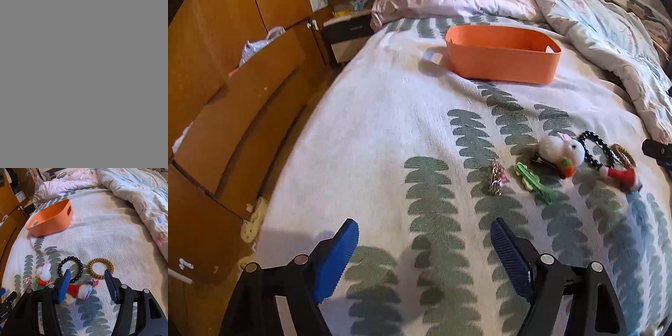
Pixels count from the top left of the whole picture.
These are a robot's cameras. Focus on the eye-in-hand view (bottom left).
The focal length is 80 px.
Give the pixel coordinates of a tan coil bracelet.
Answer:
(100, 268)

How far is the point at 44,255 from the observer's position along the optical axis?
0.23 m

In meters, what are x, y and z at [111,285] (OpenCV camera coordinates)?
(0.031, 0.038, 0.081)

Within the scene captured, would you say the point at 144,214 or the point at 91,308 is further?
the point at 144,214

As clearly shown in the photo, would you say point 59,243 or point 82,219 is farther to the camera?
point 82,219

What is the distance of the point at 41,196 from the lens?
21.24 inches

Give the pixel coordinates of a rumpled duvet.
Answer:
[152,206]

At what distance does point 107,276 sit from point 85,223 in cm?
20.5

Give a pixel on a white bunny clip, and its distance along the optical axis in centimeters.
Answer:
[44, 274], 16.4 centimeters

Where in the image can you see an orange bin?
[52, 219]

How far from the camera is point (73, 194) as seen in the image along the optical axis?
45.1 cm

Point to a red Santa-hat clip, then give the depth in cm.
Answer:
[80, 290], 12.6 cm

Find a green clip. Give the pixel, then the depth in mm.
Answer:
(34, 281), 191 mm

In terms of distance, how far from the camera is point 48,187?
48.1cm

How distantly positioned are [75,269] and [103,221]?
6.82 inches

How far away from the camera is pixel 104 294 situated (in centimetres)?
13.4

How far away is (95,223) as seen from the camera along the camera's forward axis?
0.819 feet

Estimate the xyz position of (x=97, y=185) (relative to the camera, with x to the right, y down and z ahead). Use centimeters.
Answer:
(11.6, -58.9, 52.4)

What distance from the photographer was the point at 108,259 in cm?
18.1

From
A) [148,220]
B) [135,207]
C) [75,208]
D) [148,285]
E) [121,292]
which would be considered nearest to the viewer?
[121,292]

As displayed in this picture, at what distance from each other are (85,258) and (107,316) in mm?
140

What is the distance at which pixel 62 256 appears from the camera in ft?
0.69

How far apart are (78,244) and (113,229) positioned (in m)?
0.11
